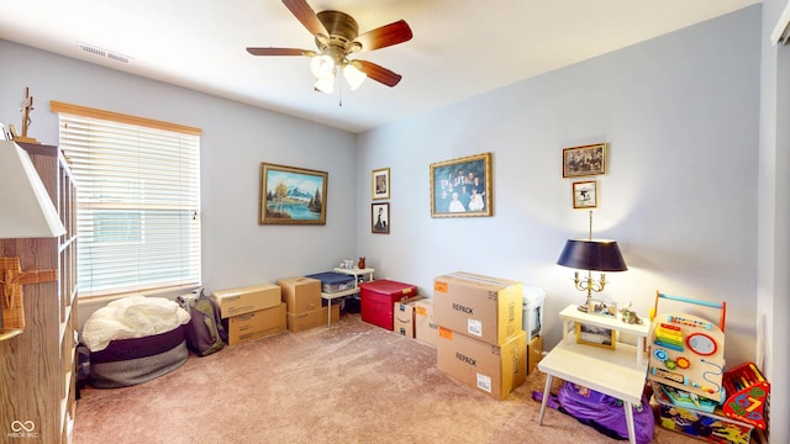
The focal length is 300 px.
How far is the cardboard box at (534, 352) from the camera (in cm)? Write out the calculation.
Edge pixels: (530, 336), (530, 374)
Real size: about 31.5 cm
Size in pixels = 374 - 336 = 38 px
Depth = focal length * real size / size in pixels = 300 * 31.5 / 38 = 248.7 cm
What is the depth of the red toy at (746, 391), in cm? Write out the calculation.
Edge pixels: (749, 362), (749, 424)
Real size: about 34.0 cm
Size in pixels = 424 - 362 = 62 px
Depth = focal length * real size / size in pixels = 300 * 34.0 / 62 = 164.5 cm
